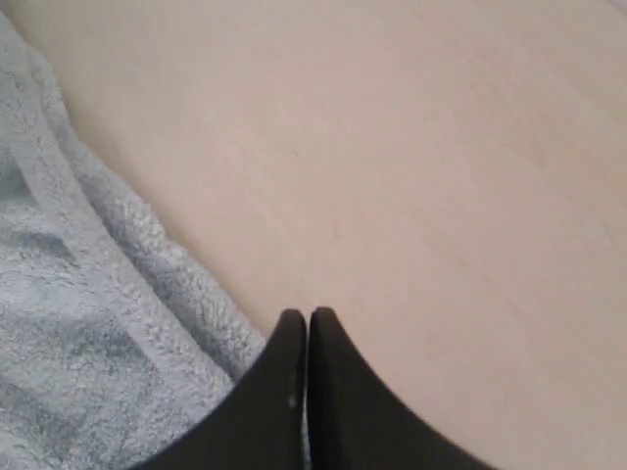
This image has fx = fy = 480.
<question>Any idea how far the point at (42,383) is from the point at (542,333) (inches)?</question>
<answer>Roughly 7 in</answer>
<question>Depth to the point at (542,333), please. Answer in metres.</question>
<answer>Roughly 0.17 m</answer>
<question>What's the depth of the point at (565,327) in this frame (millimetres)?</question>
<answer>Roughly 175 mm</answer>
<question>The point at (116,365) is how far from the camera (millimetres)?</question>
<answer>Roughly 169 mm</answer>
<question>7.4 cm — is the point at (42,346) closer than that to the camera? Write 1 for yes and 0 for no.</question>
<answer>0</answer>
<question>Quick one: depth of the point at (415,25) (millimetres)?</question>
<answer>Roughly 234 mm</answer>
